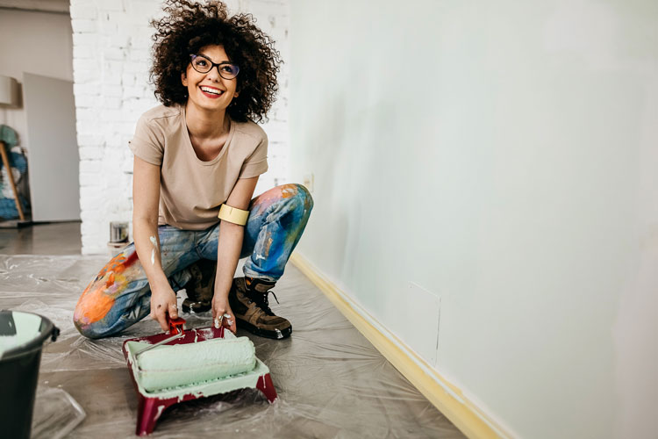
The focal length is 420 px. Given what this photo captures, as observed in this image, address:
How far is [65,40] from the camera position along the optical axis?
12.6ft

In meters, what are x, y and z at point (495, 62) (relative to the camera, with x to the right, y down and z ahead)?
(0.31, -0.30, 0.80)

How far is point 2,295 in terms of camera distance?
1.56 metres

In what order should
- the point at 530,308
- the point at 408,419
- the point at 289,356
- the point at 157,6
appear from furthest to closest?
the point at 157,6
the point at 289,356
the point at 408,419
the point at 530,308

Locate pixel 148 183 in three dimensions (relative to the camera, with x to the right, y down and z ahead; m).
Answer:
(-0.48, -0.09, 1.12)

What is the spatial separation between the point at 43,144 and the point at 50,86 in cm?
50

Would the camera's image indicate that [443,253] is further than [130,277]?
No

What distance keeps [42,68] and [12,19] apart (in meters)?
0.46

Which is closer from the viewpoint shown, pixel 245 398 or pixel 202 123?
pixel 245 398

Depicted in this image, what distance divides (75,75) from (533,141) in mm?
2248

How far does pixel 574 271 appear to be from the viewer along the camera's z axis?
638 millimetres

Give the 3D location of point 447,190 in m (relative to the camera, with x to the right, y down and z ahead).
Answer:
(0.27, -0.07, 0.95)

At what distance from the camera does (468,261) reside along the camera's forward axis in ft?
2.88

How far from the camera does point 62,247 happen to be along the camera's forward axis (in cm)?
252

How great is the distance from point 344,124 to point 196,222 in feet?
2.11

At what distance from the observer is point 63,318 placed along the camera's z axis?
136cm

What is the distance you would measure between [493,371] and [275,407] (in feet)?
1.48

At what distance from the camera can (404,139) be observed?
44.9 inches

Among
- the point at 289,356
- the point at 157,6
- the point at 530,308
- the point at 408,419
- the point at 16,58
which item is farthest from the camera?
the point at 16,58

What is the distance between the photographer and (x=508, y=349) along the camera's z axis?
30.2 inches

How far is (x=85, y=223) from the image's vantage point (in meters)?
2.27

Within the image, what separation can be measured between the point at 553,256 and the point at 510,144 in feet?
0.71

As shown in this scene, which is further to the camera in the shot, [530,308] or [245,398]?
[245,398]
